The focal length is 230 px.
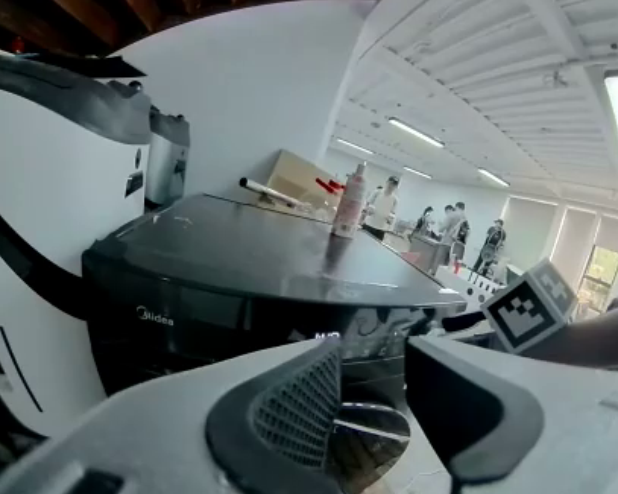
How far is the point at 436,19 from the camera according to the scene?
3.863ft

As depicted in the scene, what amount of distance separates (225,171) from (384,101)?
3.034m

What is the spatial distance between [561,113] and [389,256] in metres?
2.992

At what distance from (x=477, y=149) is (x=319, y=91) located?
12.361ft

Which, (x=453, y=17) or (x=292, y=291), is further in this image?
(x=453, y=17)

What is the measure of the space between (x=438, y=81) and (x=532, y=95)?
1147 mm

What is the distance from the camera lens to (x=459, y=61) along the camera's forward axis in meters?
1.547

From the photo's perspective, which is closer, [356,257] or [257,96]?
[356,257]

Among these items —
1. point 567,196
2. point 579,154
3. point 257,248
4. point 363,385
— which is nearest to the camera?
point 363,385

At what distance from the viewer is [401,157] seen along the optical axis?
4977 millimetres

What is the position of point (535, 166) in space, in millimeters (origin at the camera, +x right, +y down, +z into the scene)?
(4091, -1481, 2733)

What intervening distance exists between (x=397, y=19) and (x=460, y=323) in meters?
2.093

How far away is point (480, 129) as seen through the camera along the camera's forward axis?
2.633 metres

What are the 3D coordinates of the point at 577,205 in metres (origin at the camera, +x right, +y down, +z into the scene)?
(5.432, -0.757, 2.602)

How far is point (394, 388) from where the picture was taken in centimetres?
35.3

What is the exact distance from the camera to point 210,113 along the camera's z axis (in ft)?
4.511

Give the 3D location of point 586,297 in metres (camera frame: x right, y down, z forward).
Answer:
(5.255, 1.203, 2.371)

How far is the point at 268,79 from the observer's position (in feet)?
4.490

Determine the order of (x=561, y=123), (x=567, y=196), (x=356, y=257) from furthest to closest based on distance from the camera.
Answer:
(x=567, y=196) > (x=561, y=123) > (x=356, y=257)

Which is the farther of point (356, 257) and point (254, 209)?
point (254, 209)

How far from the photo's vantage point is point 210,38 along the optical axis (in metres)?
1.160

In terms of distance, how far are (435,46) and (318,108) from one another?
56.74 inches

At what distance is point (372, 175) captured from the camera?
546.1 cm
